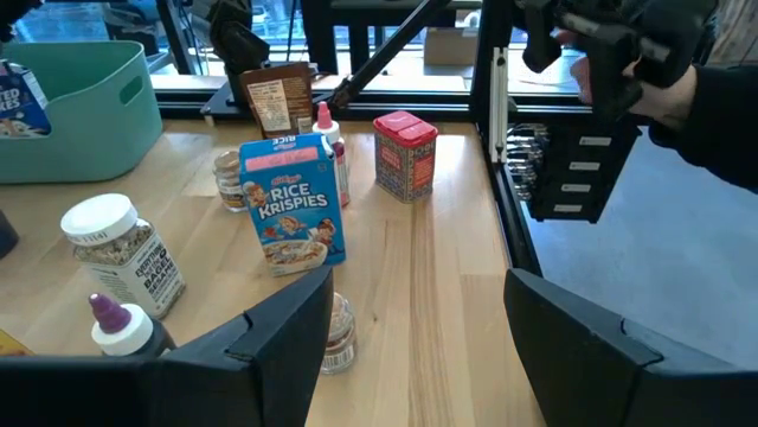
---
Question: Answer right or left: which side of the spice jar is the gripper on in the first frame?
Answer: right

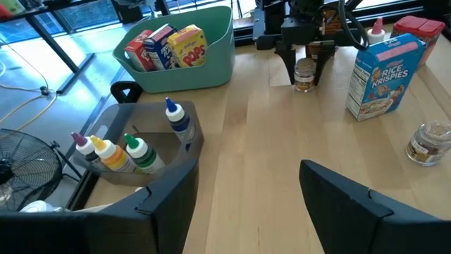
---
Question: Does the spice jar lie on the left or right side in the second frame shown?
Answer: right

